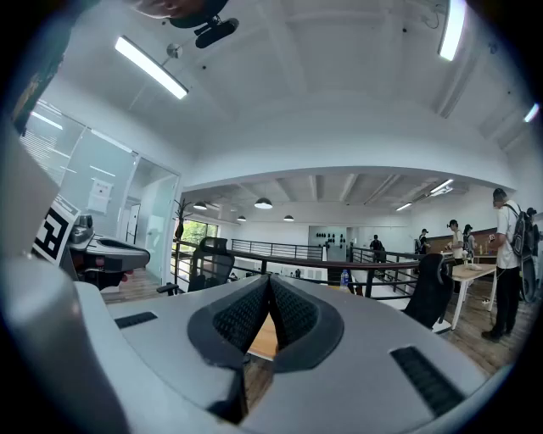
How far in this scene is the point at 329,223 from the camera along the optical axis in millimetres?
5874

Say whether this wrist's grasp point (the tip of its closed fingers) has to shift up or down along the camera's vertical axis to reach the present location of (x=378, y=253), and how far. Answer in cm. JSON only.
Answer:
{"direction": "down", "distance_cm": 121.2}

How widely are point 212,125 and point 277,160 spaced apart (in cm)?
194.9

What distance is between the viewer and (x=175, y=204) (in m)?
2.381

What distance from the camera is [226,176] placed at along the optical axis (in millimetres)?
2138

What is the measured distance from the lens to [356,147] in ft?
4.746

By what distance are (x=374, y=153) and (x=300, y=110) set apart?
150.8 cm

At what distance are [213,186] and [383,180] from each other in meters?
5.421

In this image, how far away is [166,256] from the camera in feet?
7.066

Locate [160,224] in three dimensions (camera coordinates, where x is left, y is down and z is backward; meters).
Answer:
(2.364, 0.222, -2.212)

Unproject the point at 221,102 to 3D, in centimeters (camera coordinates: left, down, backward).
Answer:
(97.1, -215.8, -192.3)

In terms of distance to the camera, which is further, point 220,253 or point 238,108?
point 238,108

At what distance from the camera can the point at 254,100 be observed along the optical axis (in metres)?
1.952

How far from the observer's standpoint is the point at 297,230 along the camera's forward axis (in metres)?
6.506

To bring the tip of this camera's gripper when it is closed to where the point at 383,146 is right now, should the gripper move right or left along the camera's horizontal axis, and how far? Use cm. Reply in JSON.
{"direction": "right", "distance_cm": 155.3}

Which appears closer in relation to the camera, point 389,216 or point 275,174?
point 275,174

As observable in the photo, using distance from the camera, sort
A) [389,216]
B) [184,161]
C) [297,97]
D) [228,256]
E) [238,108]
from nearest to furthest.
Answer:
[228,256], [297,97], [238,108], [184,161], [389,216]

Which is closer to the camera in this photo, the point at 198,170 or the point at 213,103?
the point at 213,103

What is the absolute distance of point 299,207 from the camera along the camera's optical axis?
6.605 meters

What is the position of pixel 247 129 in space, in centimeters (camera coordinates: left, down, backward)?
(49.7, -171.6, -228.9)

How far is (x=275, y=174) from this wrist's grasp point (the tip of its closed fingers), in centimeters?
187.4

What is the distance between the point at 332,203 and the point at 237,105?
224.10 inches

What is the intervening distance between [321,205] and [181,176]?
5893 mm

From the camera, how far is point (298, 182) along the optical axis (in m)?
5.289

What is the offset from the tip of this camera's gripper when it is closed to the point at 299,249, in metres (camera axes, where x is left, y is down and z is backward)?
(-1.440, 1.781, -6.198)

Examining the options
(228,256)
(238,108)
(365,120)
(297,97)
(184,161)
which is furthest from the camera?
(184,161)

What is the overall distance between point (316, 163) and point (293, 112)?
1.290 meters
